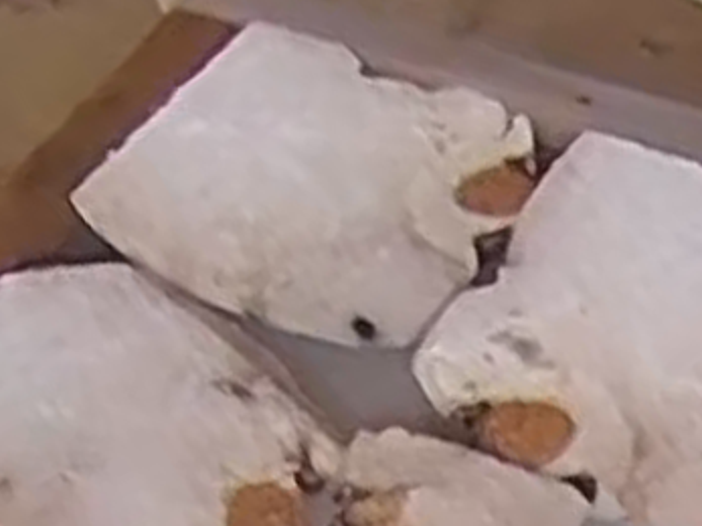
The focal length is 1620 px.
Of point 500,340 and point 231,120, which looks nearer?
point 500,340

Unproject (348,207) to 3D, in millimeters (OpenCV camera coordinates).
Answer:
(-1, -16, 463)

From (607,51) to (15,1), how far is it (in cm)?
51.1

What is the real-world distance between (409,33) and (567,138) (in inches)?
35.87

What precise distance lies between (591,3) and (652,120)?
0.905 meters

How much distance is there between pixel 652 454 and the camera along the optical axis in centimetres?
41.0

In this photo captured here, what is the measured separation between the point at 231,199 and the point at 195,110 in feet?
0.123

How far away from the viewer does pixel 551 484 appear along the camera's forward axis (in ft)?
1.326

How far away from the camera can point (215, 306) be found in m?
0.453

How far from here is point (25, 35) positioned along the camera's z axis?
1.391 meters

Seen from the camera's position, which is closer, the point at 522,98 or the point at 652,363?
the point at 652,363

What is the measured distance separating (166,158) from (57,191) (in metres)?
0.034

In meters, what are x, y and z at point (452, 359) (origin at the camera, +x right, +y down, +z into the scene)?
(0.027, 0.026, 0.430)

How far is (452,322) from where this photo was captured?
437mm

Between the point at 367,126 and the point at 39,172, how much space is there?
0.097m

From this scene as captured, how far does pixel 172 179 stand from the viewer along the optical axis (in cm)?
47.0

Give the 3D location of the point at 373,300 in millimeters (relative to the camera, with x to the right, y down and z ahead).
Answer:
(6, 10, 439)

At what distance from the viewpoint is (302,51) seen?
506 millimetres

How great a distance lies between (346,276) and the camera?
44.3 cm

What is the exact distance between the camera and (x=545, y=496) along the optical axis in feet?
1.320

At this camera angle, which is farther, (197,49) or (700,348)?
(197,49)
